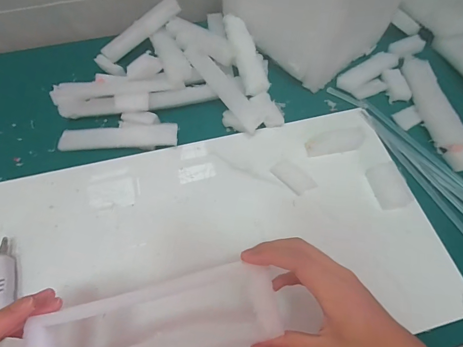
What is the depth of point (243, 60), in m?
0.454
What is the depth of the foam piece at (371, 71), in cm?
50.8
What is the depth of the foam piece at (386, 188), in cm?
40.3
